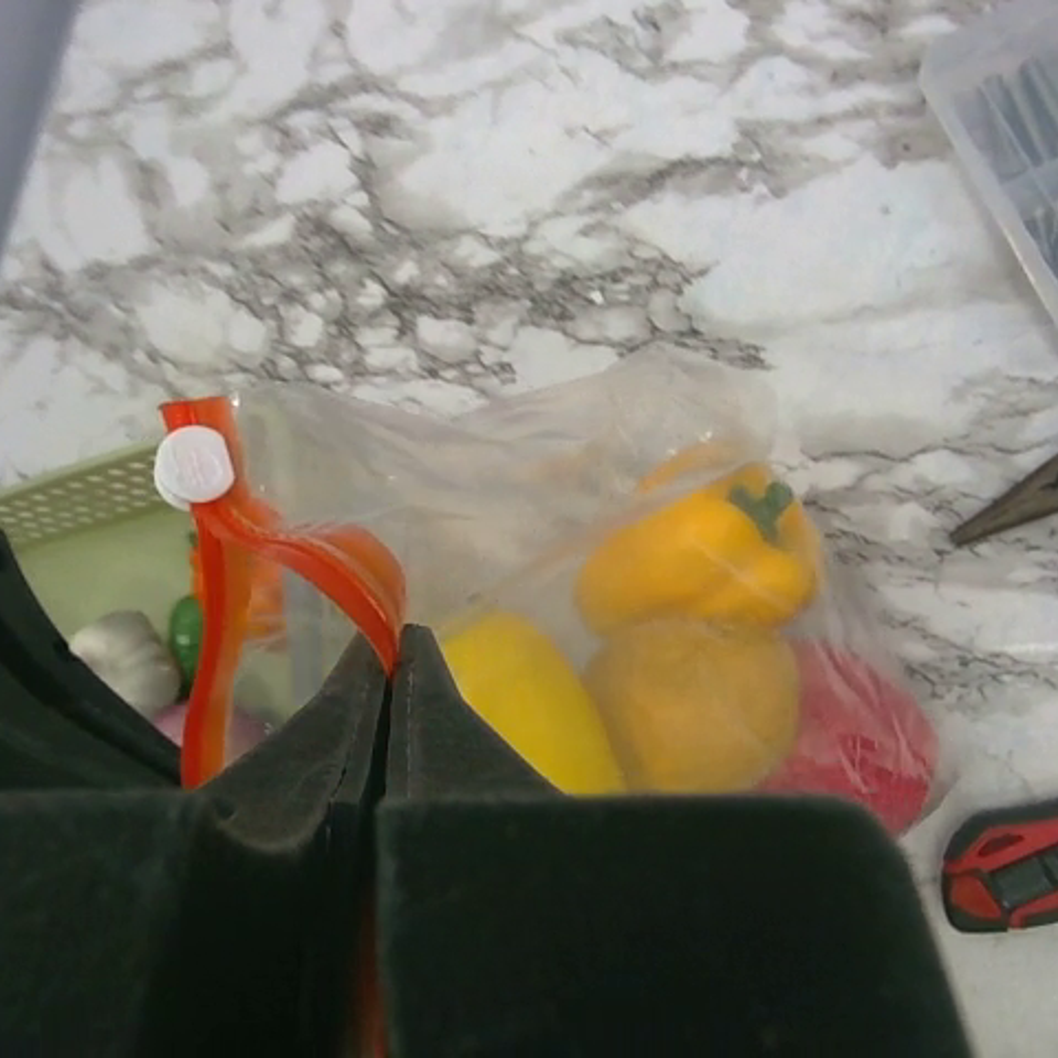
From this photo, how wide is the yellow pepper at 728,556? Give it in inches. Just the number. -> 1.8
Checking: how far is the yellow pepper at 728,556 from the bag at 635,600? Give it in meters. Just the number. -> 0.034
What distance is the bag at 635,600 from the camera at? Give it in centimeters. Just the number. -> 30.0
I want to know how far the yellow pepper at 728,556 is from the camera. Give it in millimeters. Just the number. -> 292
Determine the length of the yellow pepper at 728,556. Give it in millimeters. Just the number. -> 90
